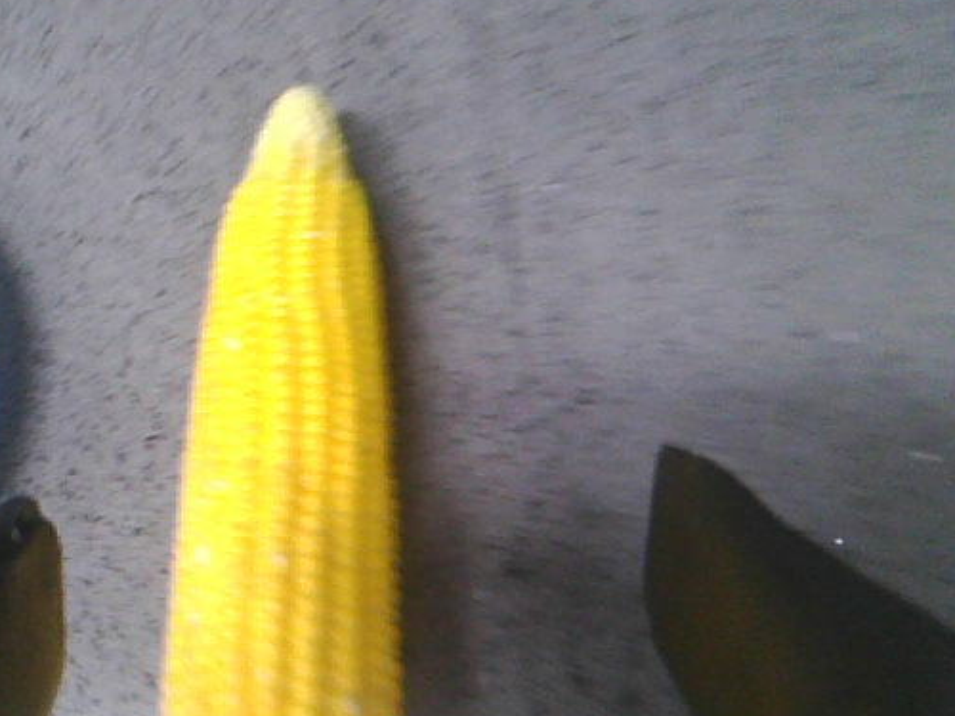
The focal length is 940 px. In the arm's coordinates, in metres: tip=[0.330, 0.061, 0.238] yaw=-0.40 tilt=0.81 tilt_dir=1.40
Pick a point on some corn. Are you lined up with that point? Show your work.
Corn: pixel (281, 671)
Going straight down, the gripper lands at: (490, 637)
Error right in the picture ≈ -0.036 m
Error up in the picture ≈ -0.009 m
Picture right, in the arm's axes = (cos(yaw), sin(yaw)) = (cos(-0.40), sin(-0.40)) = (0.921, -0.389)
Picture up, in the arm's axes = (-sin(yaw), cos(yaw)) = (0.389, 0.921)
Move = error right × picture right + error up × picture up = -0.036 × (0.921, -0.389) + (-0.009) × (0.389, 0.921) = (-0.037, 0.006) m
Goal = tip + move = (0.330, 0.061) + (-0.037, 0.006) = (0.293, 0.067) m
Length of the move = √((-0.037)² + 0.006²) = 0.037 m
Lined up (within 0.02 m)? 0.037 ≥ 0.02, so no
